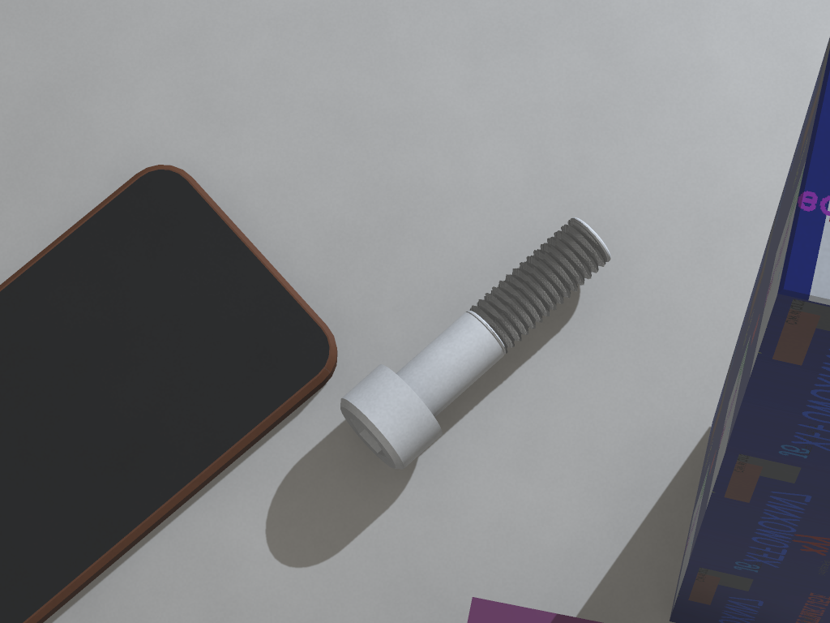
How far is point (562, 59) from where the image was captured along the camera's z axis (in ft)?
2.991

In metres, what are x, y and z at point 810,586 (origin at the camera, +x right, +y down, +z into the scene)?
(0.095, 0.066, 0.790)

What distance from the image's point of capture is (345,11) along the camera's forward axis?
0.916m

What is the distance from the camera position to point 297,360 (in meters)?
0.879

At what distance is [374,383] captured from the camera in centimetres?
86.2

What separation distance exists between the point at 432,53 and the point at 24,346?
0.457 ft

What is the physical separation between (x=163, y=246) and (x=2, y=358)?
53 mm

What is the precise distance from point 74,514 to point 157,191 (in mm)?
92

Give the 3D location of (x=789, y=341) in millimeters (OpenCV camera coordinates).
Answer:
(69, 5, 609)

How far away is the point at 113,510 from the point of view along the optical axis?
0.867 meters

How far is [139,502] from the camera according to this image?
2.848ft

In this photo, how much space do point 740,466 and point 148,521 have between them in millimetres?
218

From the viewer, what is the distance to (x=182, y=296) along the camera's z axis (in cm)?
88.4

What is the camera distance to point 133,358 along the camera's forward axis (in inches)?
34.62
